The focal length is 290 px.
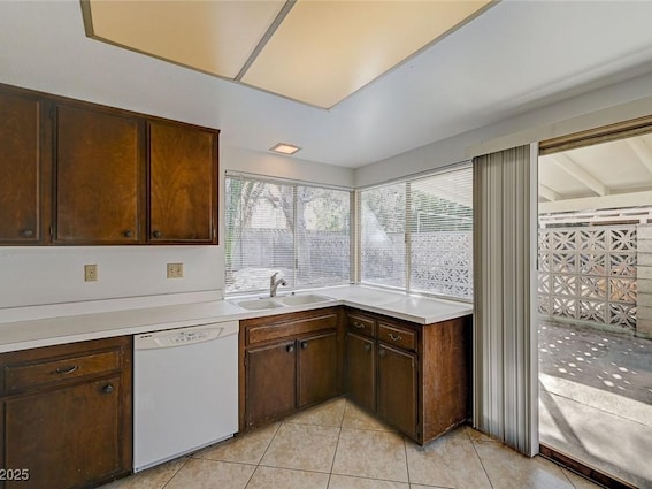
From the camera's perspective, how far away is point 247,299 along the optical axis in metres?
2.64

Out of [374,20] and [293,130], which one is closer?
[374,20]

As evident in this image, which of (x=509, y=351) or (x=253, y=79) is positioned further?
(x=509, y=351)

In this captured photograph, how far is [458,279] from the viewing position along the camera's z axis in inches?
97.2

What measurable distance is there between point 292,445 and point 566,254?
10.4 feet

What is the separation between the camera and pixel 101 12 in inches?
41.7

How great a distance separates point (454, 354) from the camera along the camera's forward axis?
6.99ft

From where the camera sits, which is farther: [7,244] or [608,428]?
[608,428]

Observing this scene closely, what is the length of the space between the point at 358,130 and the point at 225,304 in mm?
1799

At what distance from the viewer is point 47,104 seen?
5.68 feet

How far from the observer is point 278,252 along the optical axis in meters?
3.03

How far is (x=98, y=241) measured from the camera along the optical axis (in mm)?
1876

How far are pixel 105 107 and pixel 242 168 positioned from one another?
1076 millimetres

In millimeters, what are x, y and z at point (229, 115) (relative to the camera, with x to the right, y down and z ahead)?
(-685, -916, 2060)

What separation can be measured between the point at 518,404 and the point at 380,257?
1.80m

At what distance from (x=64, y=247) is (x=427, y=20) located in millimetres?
2498

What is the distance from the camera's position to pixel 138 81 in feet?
5.31

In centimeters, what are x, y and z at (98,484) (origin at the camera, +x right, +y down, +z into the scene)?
(-130, 137, 167)

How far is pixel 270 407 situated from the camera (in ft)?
7.31

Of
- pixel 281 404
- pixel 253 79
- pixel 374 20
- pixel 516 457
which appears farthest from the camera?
pixel 281 404

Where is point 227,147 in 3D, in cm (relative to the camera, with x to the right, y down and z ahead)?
(-91, -89, 268)

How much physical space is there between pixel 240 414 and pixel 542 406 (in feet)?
7.79

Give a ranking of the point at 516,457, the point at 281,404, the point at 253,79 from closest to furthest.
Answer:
the point at 253,79 → the point at 516,457 → the point at 281,404
